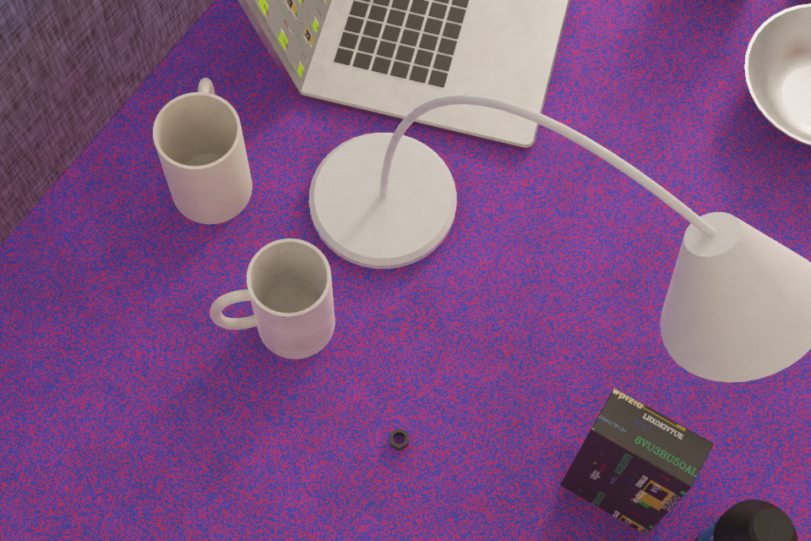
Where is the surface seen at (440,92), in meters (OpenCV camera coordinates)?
(0.034, -0.172, 1.257)

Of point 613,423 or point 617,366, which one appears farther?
point 617,366

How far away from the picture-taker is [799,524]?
3.651ft

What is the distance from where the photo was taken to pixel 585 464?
103.7 cm

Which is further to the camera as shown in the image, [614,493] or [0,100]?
[0,100]

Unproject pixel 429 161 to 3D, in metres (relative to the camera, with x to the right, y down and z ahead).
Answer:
(0.023, -0.103, 1.222)

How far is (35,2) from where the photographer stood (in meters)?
1.253

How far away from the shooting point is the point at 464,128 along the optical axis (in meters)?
1.243

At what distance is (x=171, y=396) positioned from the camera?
114.6cm

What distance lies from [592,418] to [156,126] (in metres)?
0.458

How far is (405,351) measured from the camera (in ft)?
3.827

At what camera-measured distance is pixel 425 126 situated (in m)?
1.250

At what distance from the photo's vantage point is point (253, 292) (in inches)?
42.16

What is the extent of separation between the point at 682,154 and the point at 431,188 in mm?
248

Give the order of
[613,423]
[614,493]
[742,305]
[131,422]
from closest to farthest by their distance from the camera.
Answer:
[742,305] < [613,423] < [614,493] < [131,422]

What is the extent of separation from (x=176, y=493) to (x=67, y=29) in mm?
509

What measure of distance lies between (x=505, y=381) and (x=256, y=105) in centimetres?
36.4

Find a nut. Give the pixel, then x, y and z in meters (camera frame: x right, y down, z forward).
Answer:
(399, 433), at (-0.006, 0.142, 1.131)
